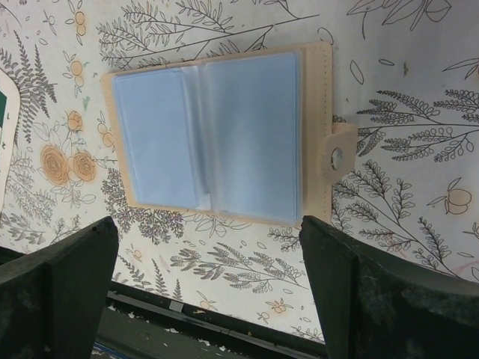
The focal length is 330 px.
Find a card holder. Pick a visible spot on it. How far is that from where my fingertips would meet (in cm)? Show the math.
Where the fingertips would meet: pixel (208, 223), depth ≈ 14.9 cm
Card holder: pixel (221, 126), depth ≈ 20.0 cm
Ahead = object depth - fingertip depth = 20.0 - 14.9 = 5.1 cm
Right of the fingertips ≈ 0.8 cm
Down from the fingertips ≈ -5.3 cm
Total distance = √(ahead² + right² + down²) = √(5.1² + 0.8² + (-5.3)²) = 7.4 cm
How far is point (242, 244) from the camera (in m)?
0.23
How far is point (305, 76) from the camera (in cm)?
17.3
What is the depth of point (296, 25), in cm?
17.1
